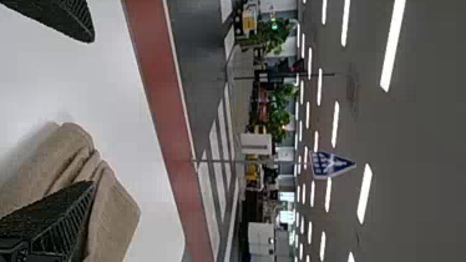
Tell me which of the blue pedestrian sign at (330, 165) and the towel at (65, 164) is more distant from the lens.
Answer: The blue pedestrian sign
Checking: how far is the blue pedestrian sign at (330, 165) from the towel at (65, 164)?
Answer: About 335.3 cm
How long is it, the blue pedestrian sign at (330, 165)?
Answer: About 49.2 cm
